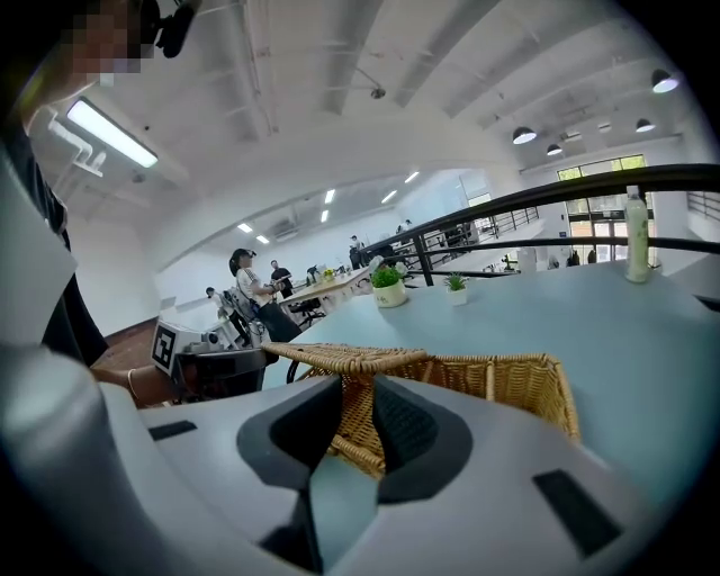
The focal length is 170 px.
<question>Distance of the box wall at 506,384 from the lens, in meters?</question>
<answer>0.125 m</answer>
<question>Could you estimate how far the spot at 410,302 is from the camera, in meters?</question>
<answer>0.586 m</answer>
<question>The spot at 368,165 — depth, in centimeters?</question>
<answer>253.0 cm</answer>
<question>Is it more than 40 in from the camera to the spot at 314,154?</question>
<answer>yes</answer>
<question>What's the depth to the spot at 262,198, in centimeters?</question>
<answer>214.6 cm</answer>
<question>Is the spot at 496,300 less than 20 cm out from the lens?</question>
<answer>no</answer>
